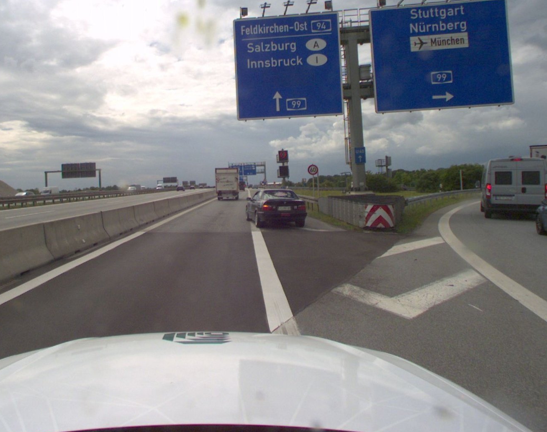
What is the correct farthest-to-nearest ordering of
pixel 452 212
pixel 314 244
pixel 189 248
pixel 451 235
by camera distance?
pixel 452 212, pixel 451 235, pixel 314 244, pixel 189 248

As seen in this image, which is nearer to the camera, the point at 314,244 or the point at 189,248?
the point at 189,248

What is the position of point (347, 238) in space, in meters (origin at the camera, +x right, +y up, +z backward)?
(1.86, -0.56, -11.62)

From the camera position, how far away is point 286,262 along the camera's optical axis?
8122mm

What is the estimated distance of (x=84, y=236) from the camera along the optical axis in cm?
951

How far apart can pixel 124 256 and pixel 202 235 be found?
3.79 meters

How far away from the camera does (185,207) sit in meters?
26.3

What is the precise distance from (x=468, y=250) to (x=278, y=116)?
1421cm

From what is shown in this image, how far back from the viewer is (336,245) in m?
10.4

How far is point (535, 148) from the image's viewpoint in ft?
111

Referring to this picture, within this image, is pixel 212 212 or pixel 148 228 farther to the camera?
pixel 212 212

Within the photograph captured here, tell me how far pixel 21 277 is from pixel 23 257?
55cm

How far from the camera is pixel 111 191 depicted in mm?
54107

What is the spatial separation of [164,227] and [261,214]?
368 centimetres

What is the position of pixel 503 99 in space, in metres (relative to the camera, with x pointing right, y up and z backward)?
(11.62, 6.10, -23.63)

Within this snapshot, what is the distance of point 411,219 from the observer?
640 inches

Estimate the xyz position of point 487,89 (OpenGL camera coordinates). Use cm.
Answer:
(1087, 662, -2351)

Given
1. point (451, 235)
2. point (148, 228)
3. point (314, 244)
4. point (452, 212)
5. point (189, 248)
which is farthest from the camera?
point (452, 212)

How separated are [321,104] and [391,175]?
6116cm

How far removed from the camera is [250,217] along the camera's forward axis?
1661 centimetres

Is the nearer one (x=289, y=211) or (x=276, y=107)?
(x=289, y=211)

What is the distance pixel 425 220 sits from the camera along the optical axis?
17756 mm

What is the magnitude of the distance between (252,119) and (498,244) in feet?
46.0
